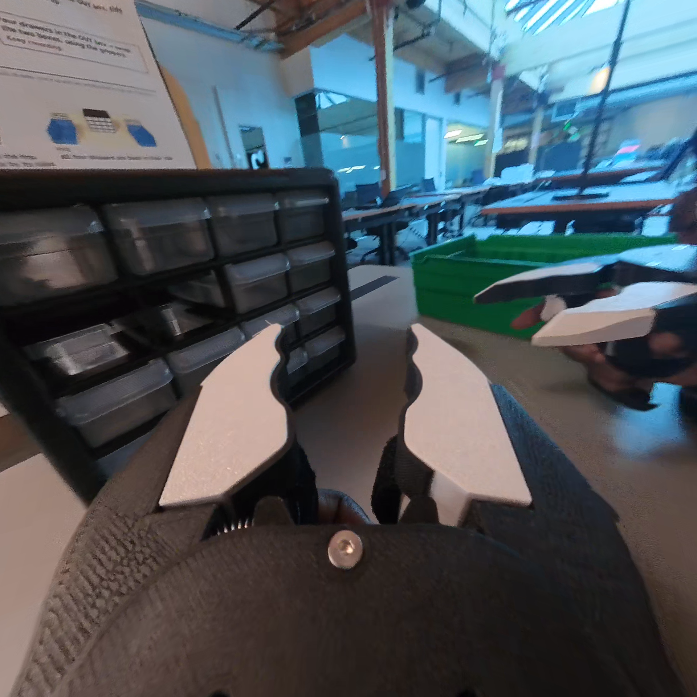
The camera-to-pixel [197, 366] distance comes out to 20.8 cm.
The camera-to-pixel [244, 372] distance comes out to 9.6 cm.
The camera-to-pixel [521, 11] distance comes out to 471.1 cm.
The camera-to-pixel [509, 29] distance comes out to 490.4 cm.
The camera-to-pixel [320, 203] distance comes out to 26.4 cm.
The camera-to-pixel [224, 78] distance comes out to 411.5 cm.
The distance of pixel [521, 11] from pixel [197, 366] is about 763.6 cm.
